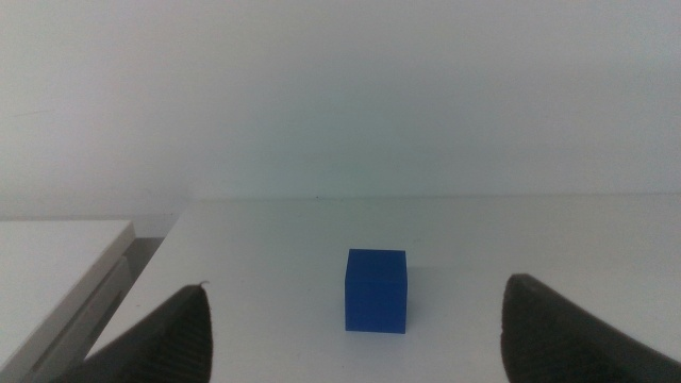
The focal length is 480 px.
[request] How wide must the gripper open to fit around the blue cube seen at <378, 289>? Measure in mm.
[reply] 49 millimetres
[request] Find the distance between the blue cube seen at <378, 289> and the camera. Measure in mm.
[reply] 384 millimetres
